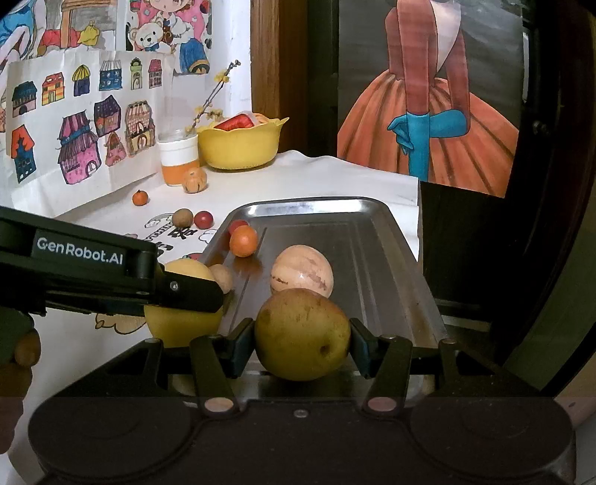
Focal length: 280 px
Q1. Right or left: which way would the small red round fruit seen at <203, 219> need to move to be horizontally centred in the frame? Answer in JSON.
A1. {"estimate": "right"}

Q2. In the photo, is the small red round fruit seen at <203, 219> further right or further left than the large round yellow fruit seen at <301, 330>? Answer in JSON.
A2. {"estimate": "left"}

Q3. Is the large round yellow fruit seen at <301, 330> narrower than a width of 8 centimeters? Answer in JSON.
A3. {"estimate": true}

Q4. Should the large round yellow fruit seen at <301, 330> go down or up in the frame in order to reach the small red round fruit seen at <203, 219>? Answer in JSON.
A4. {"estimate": "up"}

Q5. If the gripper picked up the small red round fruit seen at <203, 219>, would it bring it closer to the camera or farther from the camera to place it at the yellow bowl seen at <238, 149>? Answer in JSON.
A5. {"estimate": "farther"}

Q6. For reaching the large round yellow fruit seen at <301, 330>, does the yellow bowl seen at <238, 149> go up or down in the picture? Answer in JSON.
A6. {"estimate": "down"}

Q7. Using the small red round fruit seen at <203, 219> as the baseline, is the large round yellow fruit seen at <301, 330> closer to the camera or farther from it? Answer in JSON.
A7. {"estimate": "closer"}

